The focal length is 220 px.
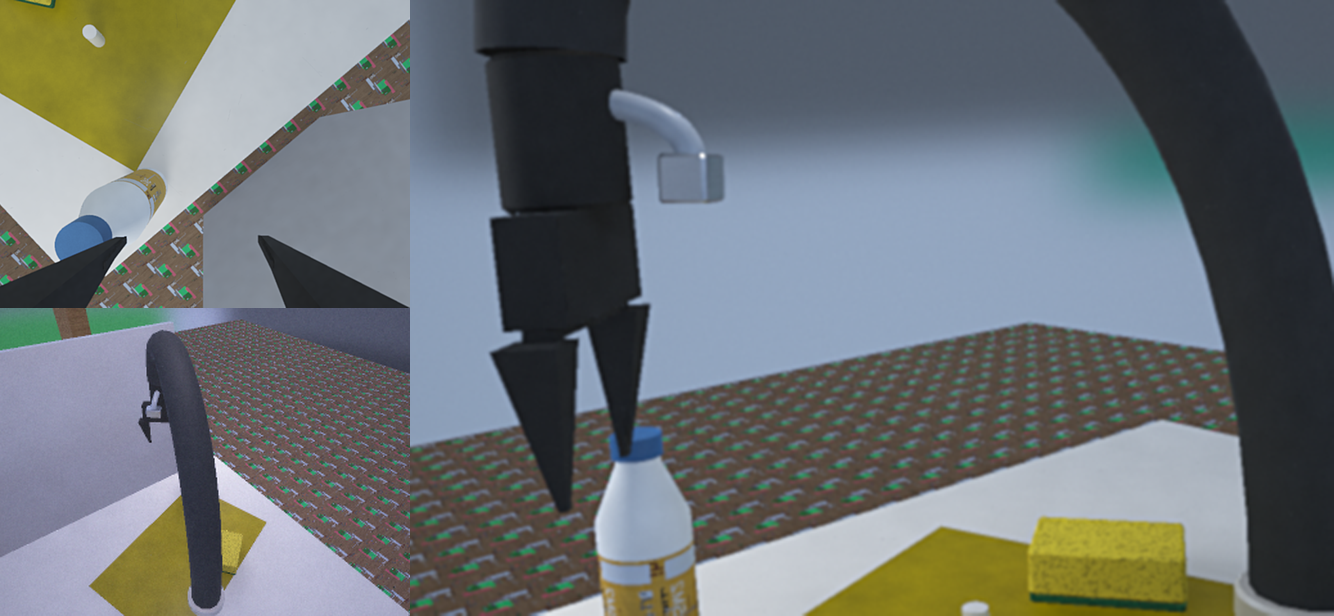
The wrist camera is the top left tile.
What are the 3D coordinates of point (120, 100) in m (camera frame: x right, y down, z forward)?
(-0.112, -0.071, 0.291)

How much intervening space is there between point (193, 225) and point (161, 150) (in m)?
1.040

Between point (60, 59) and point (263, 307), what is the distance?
53.7 centimetres

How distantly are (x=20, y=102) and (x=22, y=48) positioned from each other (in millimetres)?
69

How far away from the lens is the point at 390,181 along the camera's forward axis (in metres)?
0.463

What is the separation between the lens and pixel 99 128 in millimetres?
293

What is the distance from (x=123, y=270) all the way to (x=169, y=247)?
0.299 metres

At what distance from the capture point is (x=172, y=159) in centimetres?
29.9

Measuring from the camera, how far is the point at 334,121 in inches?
39.20

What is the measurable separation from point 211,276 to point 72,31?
0.669m

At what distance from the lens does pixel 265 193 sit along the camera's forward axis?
0.879 m

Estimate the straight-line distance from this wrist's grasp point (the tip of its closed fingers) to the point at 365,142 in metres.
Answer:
0.722

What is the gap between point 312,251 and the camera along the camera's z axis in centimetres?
45.5

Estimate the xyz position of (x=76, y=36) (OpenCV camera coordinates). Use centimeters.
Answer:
(-16.7, -15.1, 28.6)

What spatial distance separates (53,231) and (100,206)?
207 millimetres

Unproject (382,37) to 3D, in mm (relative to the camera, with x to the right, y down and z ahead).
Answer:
(238, -156, 291)

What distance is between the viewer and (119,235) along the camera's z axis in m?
0.160

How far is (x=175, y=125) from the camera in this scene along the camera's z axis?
0.296m

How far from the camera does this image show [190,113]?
29.5 centimetres
